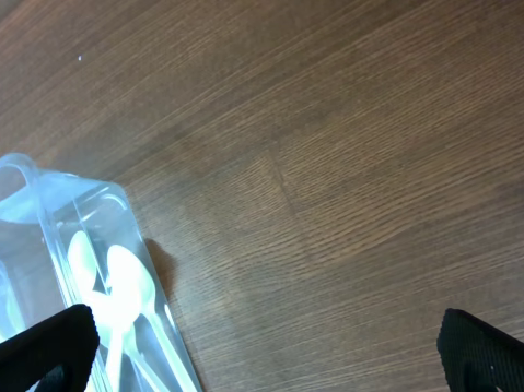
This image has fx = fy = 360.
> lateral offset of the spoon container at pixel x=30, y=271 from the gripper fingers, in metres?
Left 0.243 m.
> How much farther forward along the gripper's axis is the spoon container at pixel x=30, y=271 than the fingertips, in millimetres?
220 mm.
